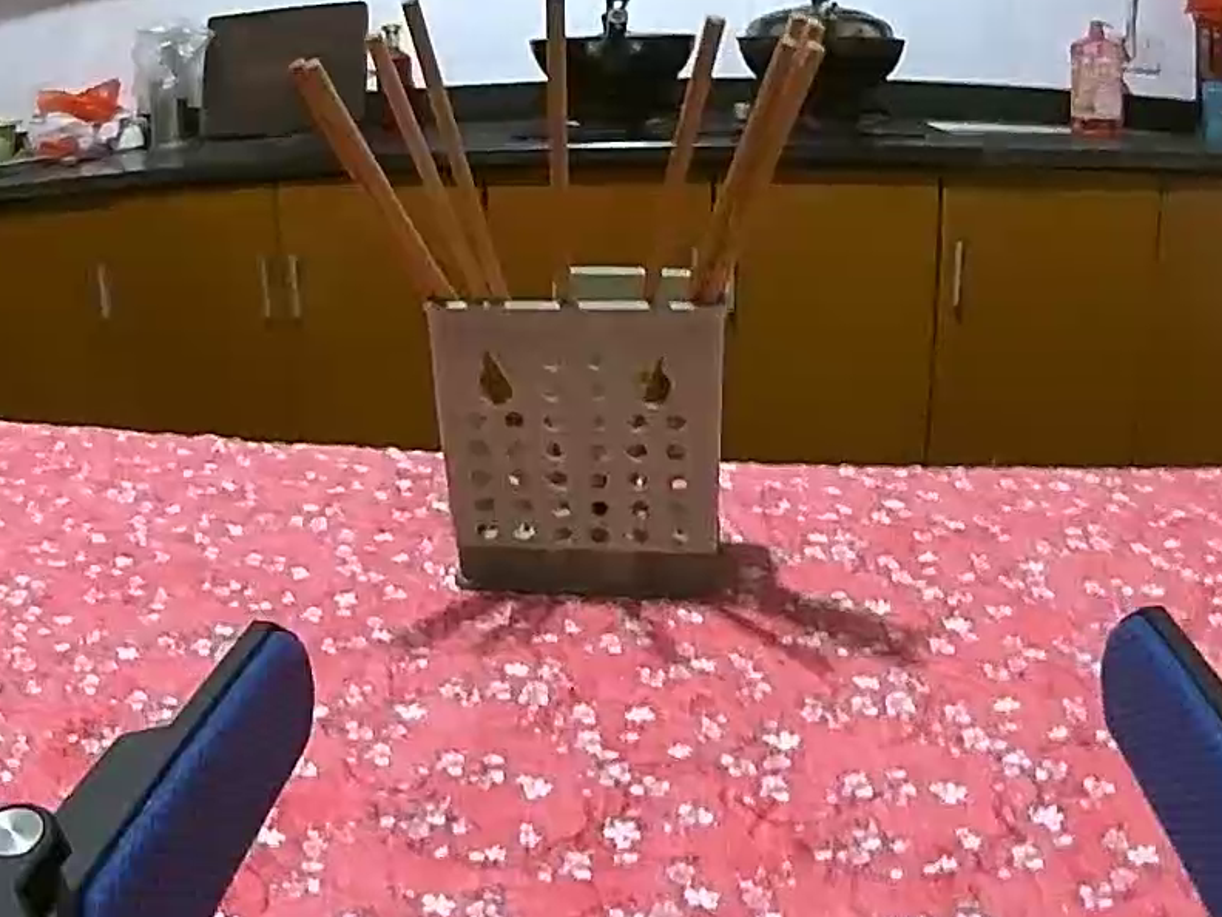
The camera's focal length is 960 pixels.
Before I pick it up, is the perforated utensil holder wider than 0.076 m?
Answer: yes
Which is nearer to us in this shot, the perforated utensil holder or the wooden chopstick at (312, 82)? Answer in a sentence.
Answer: Between the wooden chopstick at (312, 82) and the perforated utensil holder, the nearer to the camera turns out to be the wooden chopstick.
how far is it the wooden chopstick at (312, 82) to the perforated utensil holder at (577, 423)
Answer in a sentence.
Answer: The distance from the wooden chopstick at (312, 82) to the perforated utensil holder at (577, 423) is 0.185 m.
